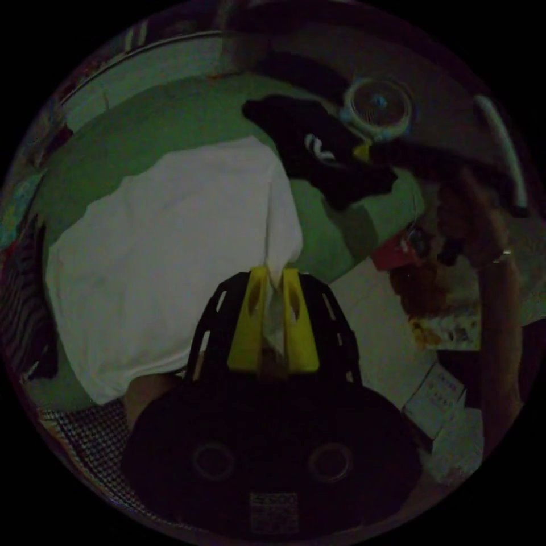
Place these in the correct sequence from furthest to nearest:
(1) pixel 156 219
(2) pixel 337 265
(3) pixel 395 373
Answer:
(3) pixel 395 373 → (2) pixel 337 265 → (1) pixel 156 219

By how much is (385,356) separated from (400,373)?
0.32 m

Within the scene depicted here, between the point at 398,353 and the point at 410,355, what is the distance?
0.23 metres

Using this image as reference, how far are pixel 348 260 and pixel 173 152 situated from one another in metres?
0.55

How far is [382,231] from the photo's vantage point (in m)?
0.42

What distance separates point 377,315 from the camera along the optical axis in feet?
3.46

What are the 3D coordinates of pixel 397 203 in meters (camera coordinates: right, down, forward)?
(0.449, -0.279, 0.450)

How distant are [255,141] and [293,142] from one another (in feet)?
0.33

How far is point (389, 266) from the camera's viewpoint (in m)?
1.02

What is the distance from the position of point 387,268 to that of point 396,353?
734 mm

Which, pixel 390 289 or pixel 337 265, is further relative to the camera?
pixel 390 289

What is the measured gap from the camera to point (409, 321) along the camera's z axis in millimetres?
1126

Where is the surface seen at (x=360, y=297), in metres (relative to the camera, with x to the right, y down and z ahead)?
(0.604, 0.128, 1.047)

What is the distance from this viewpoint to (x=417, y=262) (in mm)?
788

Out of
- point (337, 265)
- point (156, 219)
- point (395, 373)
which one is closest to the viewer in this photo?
point (156, 219)

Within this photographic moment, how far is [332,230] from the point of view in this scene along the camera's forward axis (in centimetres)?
36.0

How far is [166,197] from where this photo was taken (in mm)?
266

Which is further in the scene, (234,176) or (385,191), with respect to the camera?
(385,191)

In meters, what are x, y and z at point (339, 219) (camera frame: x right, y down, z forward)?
(0.158, -0.149, 0.366)

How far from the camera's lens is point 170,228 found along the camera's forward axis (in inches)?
10.04

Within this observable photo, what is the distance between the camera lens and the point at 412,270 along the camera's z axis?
96.9cm

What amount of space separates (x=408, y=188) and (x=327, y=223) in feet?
1.80
